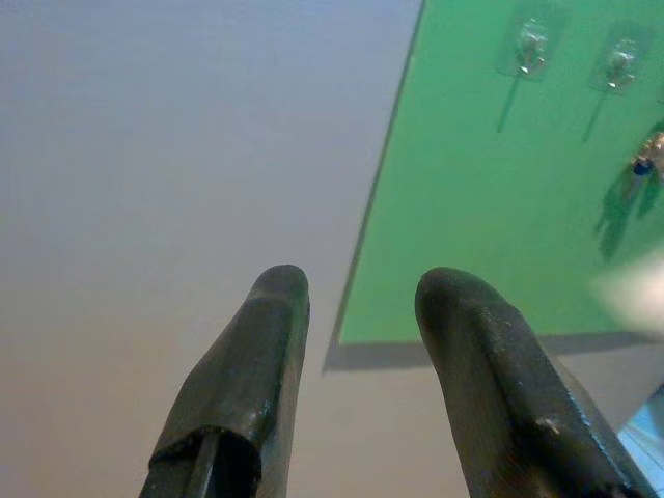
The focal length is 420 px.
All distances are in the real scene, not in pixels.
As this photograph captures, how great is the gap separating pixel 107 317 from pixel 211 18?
24.1 cm

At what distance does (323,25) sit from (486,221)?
223mm

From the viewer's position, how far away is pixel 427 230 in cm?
37.6

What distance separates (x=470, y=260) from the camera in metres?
0.410

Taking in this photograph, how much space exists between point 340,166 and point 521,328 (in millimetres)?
267

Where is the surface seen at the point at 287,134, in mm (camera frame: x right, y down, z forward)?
(-34, -81, 301)

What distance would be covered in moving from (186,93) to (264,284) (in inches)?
8.89

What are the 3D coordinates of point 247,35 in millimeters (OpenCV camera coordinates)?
(-55, -132, 262)

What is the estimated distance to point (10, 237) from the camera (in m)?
0.288

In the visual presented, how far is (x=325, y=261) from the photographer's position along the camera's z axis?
36.7 centimetres

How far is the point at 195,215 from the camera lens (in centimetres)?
31.5

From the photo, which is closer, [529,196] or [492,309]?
[492,309]

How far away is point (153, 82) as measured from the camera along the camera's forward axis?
0.262m

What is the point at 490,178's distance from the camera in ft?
1.198

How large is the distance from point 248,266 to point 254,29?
6.95 inches

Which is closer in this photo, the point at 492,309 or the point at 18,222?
the point at 492,309

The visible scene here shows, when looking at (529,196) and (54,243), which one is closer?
(54,243)

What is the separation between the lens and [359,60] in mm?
286

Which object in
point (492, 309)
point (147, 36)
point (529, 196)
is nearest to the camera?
point (492, 309)

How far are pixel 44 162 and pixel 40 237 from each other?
0.056m

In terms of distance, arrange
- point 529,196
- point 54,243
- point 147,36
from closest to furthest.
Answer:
1. point 147,36
2. point 54,243
3. point 529,196

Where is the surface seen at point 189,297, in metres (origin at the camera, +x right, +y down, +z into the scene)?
(-0.122, 0.041, 0.351)

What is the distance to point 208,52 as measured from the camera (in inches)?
10.27
